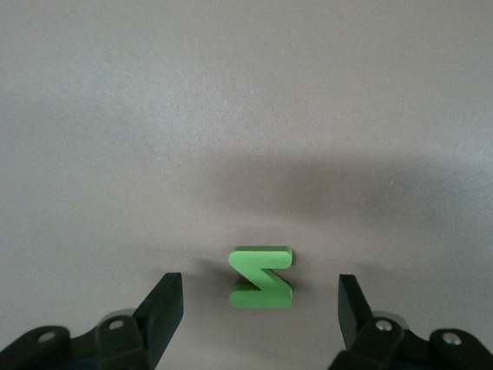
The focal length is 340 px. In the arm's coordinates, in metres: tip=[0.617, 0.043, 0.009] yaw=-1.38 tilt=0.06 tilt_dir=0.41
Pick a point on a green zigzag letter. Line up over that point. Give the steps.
Green zigzag letter: at (266, 291)
Where the gripper would land: (260, 292)
Gap right in the image ≈ 0.003 m
Gap up in the image ≈ 0.001 m
Image right, in the arm's axes = (cos(yaw), sin(yaw)) = (cos(-1.38), sin(-1.38)) = (0.190, -0.982)
Image up, in the arm's axes = (-sin(yaw), cos(yaw)) = (0.982, 0.190)
Move = gap right × image right + gap up × image up = 0.003 × (0.190, -0.982) + 0.001 × (0.982, 0.190) = (0.002, -0.003) m
Goal = tip + move = (0.617, 0.043) + (0.002, -0.003) = (0.619, 0.040) m
Distance to move = √(0.002² + (-0.003)²) = 0.004 m
Lined up to begin with (within 0.02 m)? 0.004 < 0.02, so yes
